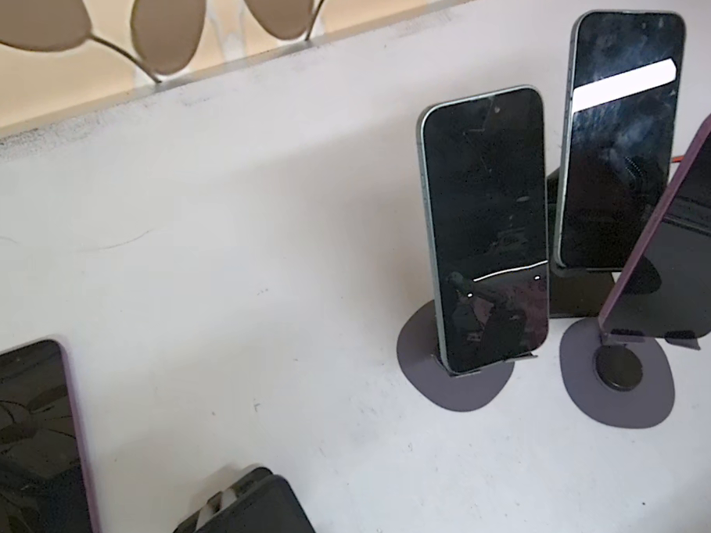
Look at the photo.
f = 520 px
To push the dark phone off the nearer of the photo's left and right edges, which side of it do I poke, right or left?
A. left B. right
A
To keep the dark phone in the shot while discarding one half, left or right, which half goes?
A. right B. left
B
